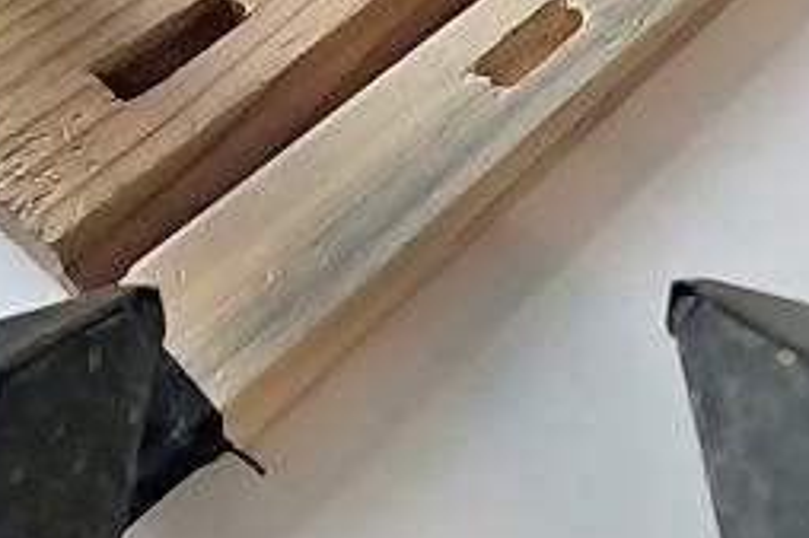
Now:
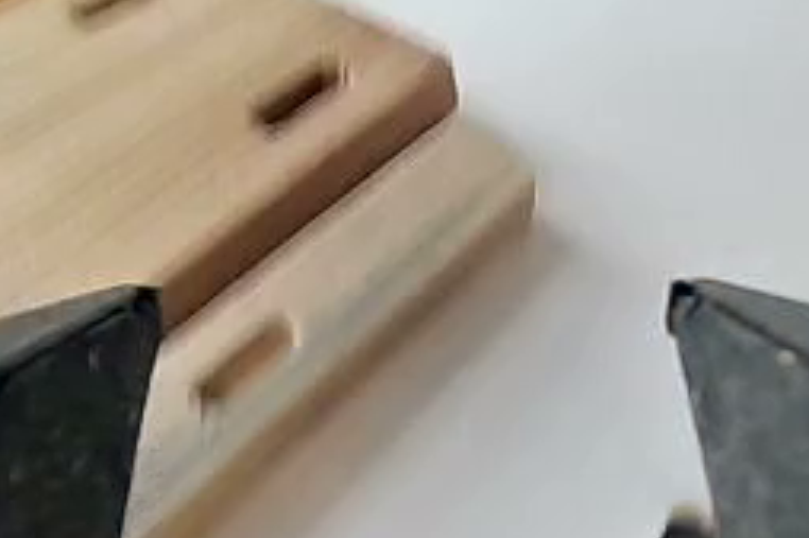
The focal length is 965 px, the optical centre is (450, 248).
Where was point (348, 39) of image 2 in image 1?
out of view
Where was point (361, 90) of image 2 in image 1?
out of view
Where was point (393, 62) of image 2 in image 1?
out of view
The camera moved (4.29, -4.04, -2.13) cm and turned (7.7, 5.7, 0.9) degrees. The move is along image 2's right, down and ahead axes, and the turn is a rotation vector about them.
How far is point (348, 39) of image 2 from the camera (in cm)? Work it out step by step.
Match in image 1: out of view, so can't triangulate
Estimated depth: about 28.9 cm
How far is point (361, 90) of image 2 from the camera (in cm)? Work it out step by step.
Match in image 1: out of view, so can't triangulate
Estimated depth: about 27.3 cm
